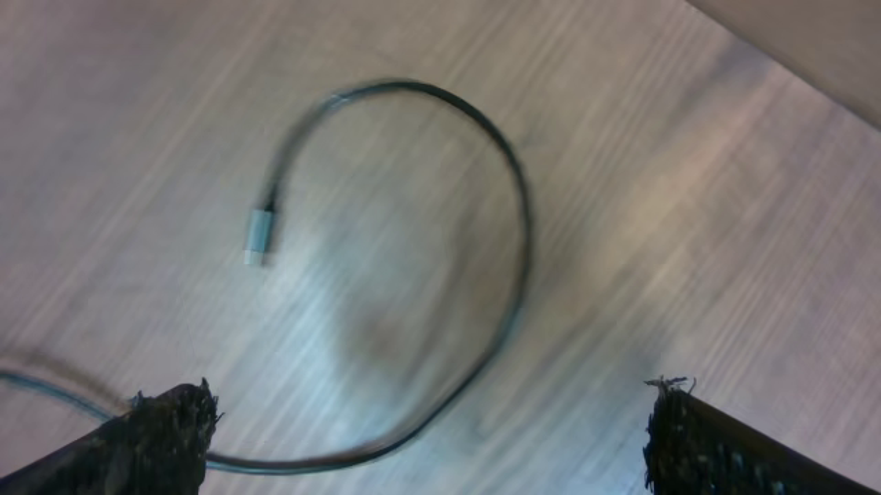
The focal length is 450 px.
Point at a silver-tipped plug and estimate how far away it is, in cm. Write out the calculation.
Pixel: (262, 215)
Opposite edges: (254, 264), (263, 209)
Size in pixels = √((263 − 254)² + (264 − 209)²) = 56 px
Real size ≈ 2.8 cm
Distance = focal length × real size / size in pixels = 450 × 2.8 / 56 = 22.5 cm
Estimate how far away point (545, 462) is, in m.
0.226
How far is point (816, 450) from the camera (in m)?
0.232
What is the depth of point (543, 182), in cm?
23.4
